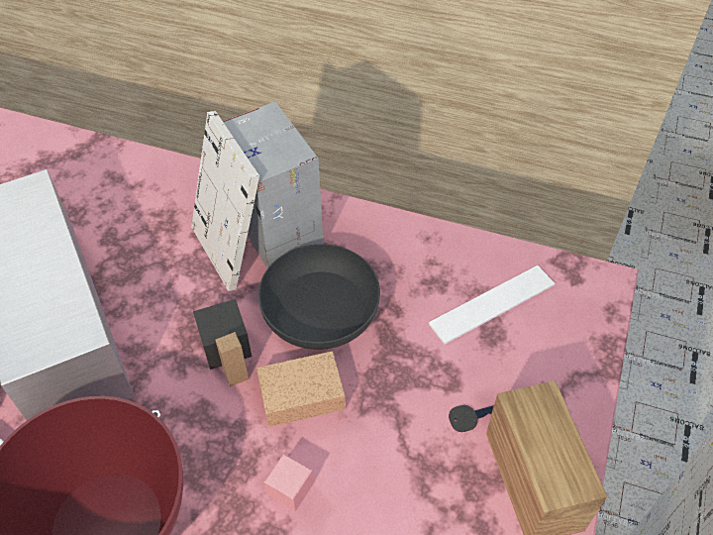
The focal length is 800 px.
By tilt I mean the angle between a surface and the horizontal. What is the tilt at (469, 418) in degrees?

0°

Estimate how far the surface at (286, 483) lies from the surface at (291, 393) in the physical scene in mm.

93 millimeters

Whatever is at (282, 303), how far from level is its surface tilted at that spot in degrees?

1°

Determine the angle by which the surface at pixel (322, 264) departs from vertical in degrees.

43°

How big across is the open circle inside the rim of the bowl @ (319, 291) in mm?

127 millimeters

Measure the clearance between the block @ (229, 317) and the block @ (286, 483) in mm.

131 millimeters

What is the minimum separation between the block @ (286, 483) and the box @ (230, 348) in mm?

105 millimeters

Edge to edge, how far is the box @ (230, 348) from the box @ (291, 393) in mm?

11 millimeters

